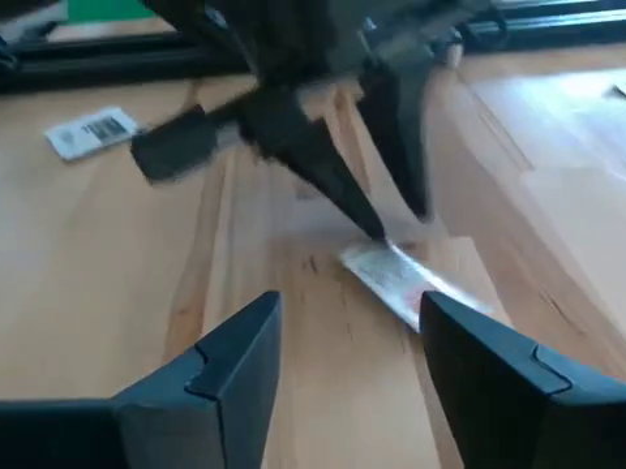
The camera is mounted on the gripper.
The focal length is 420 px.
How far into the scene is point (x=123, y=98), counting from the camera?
35.2 centimetres
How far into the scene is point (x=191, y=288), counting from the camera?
20.2 centimetres
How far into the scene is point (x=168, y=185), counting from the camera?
26.1 centimetres
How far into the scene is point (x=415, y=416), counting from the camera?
15.1 centimetres
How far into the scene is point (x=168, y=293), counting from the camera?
20.0 centimetres
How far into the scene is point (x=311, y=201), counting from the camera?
24.2 centimetres
